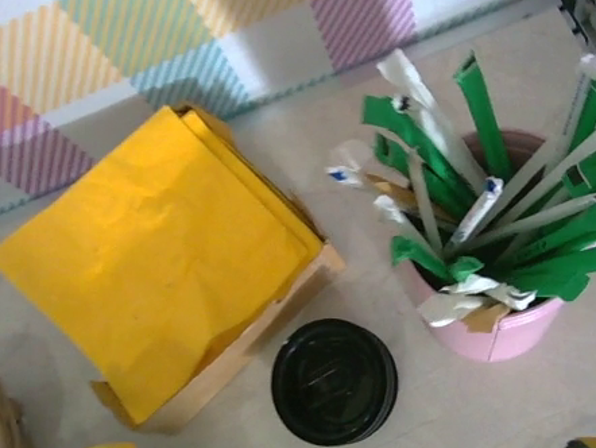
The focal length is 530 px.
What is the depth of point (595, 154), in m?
0.23
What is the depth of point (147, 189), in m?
0.47
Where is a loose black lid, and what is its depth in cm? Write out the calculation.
Pixel: (335, 382)
Endpoints: (271, 382), (398, 382)
Size in pixels = 398 - 271 = 127 px
Actual size: about 9.3 cm
Depth = focal length * actual size / size in pixels = 530 * 9.3 / 127 = 38.8 cm
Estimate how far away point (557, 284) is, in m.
0.24
